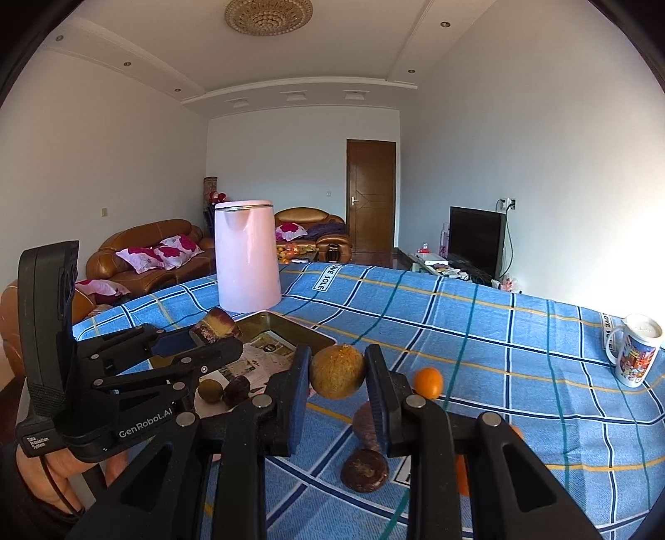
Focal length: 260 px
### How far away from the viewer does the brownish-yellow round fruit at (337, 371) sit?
10.4 centimetres, roughly.

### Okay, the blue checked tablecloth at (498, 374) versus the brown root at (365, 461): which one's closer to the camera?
Looks like the brown root.

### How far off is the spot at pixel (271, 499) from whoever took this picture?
It's roughly 14.4 centimetres from the lens.

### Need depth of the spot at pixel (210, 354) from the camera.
I'd say 15.2 centimetres.

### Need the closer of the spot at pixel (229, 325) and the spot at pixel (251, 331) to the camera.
The spot at pixel (229, 325).

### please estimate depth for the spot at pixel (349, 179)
421.9 centimetres from the camera.

